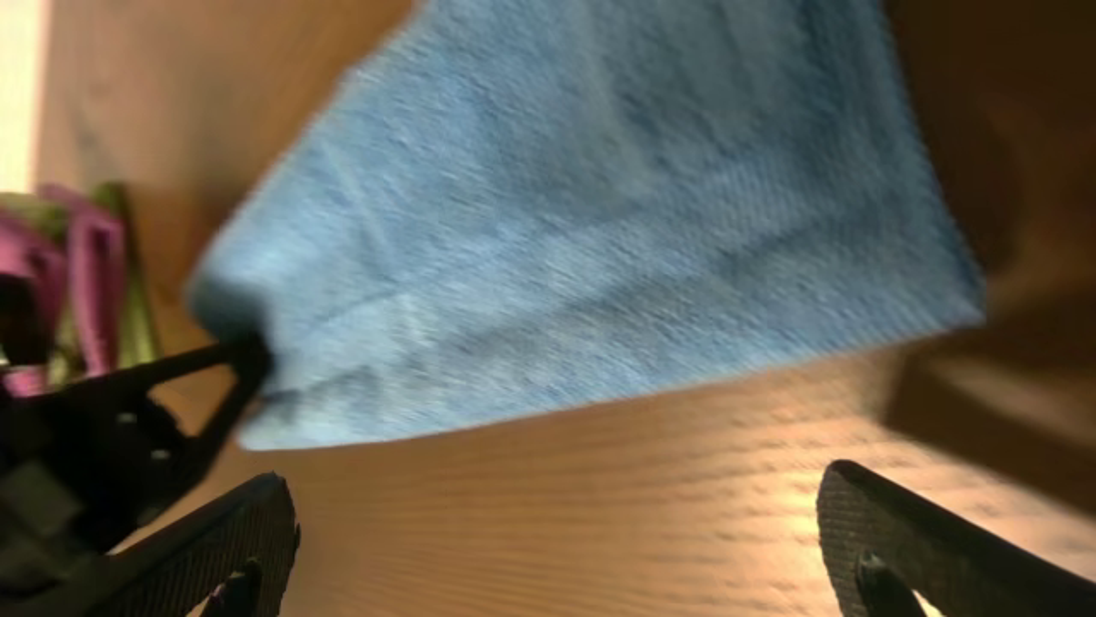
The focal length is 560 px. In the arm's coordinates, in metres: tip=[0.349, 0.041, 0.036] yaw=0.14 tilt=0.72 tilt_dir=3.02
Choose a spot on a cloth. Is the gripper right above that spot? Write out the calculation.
Cloth: pixel (600, 206)
Where the gripper would land: (683, 410)
Error right in the image ~ -0.020 m
Error up in the image ~ 0.048 m
Image right, in the arm's axes = (cos(yaw), sin(yaw)) = (cos(0.14), sin(0.14)) = (0.990, 0.140)
Image up, in the arm's axes = (-sin(yaw), cos(yaw)) = (-0.140, 0.990)
Move = error right * image right + error up * image up = -0.020 * (0.990, 0.140) + 0.048 * (-0.140, 0.990) = (-0.027, 0.045) m
New position = tip + move = (0.349, 0.041) + (-0.027, 0.045) = (0.322, 0.086) m
Length of the move = sqrt((-0.027)**2 + 0.045**2) = 0.052 m
Lined up (within 0.02 m)? 0.052 >= 0.02, so no
